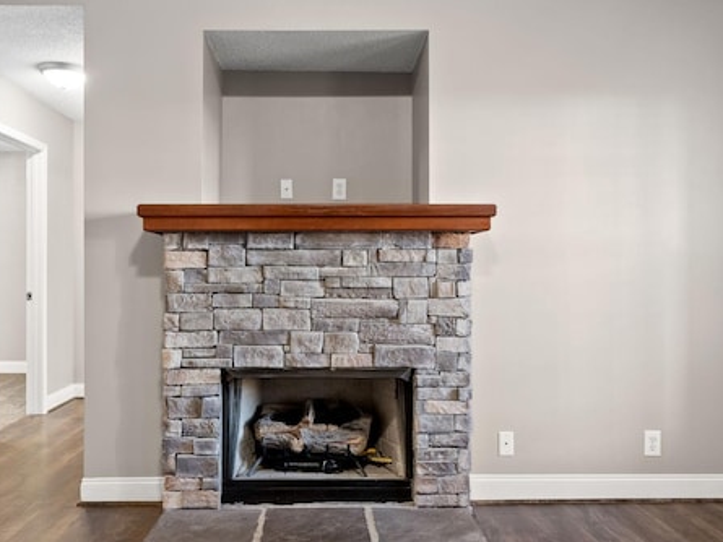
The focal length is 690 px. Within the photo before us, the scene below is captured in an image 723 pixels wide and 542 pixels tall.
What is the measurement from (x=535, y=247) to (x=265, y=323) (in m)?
1.27

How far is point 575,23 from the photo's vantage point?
3206 millimetres

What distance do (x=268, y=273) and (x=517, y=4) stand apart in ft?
5.46

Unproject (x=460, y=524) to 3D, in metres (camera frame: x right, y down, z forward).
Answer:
(0.39, 1.01, 2.79)

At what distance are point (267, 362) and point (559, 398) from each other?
1338 mm

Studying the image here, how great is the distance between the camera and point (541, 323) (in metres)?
3.20

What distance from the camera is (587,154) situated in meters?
3.22

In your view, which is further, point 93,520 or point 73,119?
point 73,119

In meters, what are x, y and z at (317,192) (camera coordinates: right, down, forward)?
(-0.23, -0.41, 3.61)

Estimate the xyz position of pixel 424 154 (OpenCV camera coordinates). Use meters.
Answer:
(0.29, -0.54, 3.26)

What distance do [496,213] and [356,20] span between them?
108 centimetres

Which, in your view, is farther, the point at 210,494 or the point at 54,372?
the point at 54,372

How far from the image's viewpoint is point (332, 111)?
3624 mm

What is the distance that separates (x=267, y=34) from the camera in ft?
10.3

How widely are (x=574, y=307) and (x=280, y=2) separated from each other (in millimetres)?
1921

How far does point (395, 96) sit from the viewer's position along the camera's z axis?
3656 millimetres

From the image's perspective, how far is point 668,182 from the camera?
10.7ft

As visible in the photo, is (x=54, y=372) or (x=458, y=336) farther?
(x=54, y=372)

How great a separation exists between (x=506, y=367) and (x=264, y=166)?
1578 mm

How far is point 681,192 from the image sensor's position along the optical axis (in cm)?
325

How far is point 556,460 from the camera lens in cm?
320
